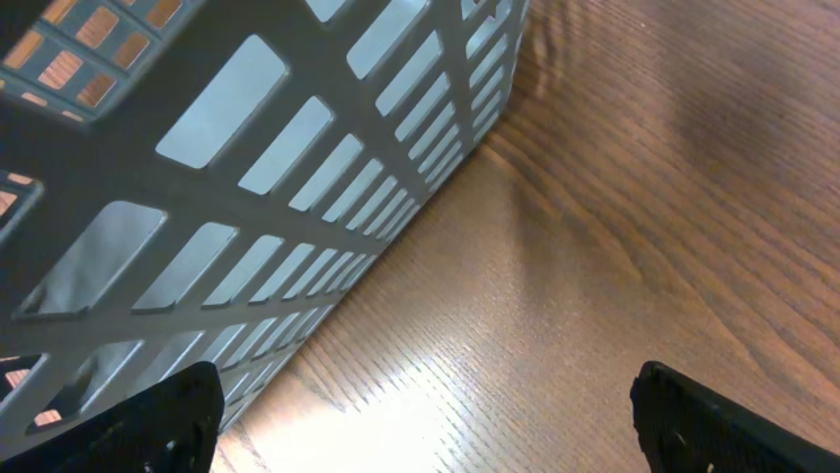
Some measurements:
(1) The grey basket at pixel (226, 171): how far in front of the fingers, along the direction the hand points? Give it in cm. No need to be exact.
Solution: ~1 cm
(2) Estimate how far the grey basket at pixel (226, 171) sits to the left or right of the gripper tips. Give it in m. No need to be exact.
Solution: Left by 0.04 m
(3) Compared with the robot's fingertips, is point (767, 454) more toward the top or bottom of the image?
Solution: Bottom
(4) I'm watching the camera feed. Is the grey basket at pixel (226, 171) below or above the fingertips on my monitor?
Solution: Above
